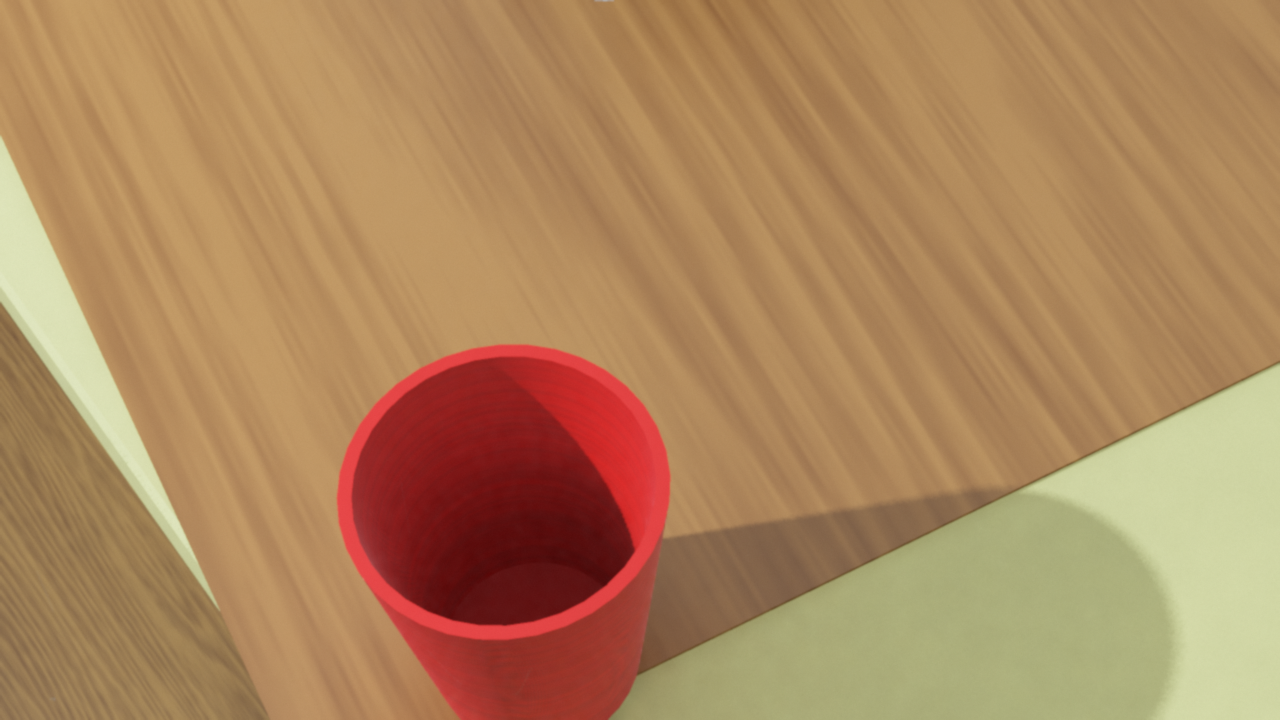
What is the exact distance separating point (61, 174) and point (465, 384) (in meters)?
0.180

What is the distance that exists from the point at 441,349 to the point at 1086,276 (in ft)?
0.534

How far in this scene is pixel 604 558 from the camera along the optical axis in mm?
575

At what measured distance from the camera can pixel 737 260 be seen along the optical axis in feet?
2.082

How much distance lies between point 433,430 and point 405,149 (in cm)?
13.9

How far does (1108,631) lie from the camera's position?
1.895 ft

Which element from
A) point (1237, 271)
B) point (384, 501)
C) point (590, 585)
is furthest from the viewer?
point (1237, 271)

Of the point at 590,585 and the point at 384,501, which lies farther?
the point at 590,585

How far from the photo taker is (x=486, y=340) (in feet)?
2.054

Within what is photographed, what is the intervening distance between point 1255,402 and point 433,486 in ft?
0.668

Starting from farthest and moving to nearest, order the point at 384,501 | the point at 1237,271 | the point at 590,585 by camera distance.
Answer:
the point at 1237,271 → the point at 590,585 → the point at 384,501

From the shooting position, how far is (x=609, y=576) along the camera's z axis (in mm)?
578

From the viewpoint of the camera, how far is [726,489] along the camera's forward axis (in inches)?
23.65

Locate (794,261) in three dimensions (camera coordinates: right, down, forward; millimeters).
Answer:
(39, -25, 634)

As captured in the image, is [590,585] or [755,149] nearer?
[590,585]

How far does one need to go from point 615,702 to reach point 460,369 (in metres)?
0.090

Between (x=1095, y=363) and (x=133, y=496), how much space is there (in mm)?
1049

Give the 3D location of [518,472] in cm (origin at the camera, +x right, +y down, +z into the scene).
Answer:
(-2.7, 2.5, 56.1)

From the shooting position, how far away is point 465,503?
563 mm

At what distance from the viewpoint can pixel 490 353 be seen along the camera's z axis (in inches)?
20.82

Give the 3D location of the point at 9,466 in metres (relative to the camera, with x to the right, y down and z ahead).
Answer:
(-0.399, 0.067, 1.582)

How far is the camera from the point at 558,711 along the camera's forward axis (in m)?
0.545

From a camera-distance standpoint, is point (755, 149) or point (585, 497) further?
point (755, 149)
